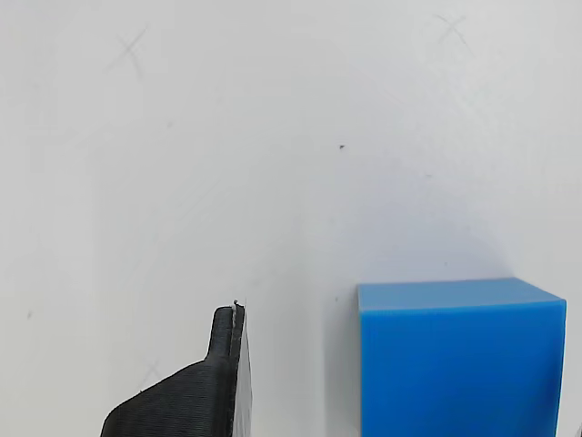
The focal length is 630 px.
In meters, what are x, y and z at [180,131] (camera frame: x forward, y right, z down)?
(0.197, -0.041, -0.029)

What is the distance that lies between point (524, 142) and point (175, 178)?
0.372ft

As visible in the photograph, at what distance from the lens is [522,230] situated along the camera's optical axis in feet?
0.630

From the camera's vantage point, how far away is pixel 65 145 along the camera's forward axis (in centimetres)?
19.8

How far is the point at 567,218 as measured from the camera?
191 mm

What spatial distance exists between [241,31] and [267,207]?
5.8 cm

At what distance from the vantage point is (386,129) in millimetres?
193

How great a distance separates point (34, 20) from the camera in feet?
0.649

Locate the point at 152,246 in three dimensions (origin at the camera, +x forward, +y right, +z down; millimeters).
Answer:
(198, -50, 8)

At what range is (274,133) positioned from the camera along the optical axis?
0.195 meters

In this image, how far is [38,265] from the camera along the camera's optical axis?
0.200 m

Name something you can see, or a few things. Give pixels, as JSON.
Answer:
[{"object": "blue cube", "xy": [459, 360]}]

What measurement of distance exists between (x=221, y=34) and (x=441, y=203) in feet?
0.293

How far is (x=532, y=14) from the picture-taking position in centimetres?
19.0

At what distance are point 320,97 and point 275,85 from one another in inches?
0.59
